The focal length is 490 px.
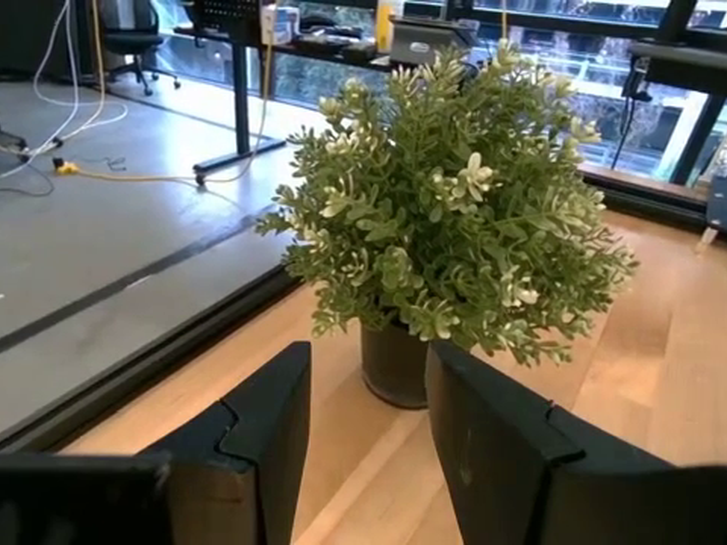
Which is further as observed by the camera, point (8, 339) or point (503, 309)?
point (8, 339)

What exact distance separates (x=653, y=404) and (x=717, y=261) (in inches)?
11.65

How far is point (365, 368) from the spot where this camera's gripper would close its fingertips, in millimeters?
234

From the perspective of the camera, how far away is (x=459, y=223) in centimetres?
23.1

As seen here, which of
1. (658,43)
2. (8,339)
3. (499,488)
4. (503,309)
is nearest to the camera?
(499,488)

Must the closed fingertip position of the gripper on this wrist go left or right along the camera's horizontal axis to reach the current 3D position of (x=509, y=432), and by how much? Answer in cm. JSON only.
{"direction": "right", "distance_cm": 1.8}

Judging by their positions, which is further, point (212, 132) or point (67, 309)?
point (212, 132)

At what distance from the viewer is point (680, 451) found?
329mm

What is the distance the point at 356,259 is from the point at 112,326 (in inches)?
62.64

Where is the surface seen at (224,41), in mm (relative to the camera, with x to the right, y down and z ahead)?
(-656, -1090, 2269)

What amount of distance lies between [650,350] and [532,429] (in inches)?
16.18

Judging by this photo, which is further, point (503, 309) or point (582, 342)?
point (582, 342)

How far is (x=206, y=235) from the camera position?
2.148 meters

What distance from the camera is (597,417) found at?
347 mm

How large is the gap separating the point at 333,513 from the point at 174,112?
386.1 cm

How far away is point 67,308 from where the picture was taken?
5.361 ft

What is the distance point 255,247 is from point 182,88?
258.1 cm

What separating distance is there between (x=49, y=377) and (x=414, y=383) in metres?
1.446

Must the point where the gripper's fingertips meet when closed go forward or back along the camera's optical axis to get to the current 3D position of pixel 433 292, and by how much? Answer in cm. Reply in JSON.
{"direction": "forward", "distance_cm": 13.4}

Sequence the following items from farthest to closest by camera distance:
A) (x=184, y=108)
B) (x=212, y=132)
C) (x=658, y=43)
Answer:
(x=184, y=108) → (x=212, y=132) → (x=658, y=43)

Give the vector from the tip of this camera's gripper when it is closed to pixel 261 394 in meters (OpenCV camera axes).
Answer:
(-0.018, -0.001, -0.034)

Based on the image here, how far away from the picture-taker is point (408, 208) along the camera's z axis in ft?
0.830

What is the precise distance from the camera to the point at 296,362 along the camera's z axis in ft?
0.298

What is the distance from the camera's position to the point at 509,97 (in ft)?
0.800

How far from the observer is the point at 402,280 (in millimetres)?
225

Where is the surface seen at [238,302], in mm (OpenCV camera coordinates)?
(-102, 24, 391)

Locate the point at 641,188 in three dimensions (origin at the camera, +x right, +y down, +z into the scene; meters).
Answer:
(0.377, -0.114, 0.694)
